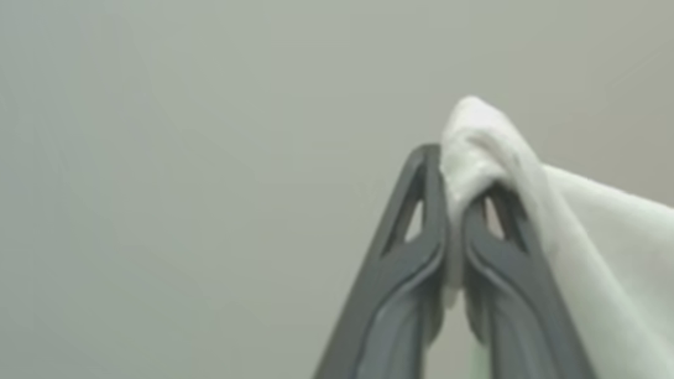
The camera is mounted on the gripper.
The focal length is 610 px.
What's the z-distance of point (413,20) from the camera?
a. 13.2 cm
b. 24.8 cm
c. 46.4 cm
c.
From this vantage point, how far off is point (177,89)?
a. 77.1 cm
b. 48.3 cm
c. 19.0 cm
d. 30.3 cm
b.
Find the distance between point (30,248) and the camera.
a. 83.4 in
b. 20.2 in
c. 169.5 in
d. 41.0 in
b.
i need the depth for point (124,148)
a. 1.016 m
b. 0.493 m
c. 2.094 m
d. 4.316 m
b.
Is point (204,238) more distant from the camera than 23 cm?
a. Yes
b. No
a.
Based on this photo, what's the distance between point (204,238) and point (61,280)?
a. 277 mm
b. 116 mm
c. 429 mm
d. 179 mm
b.
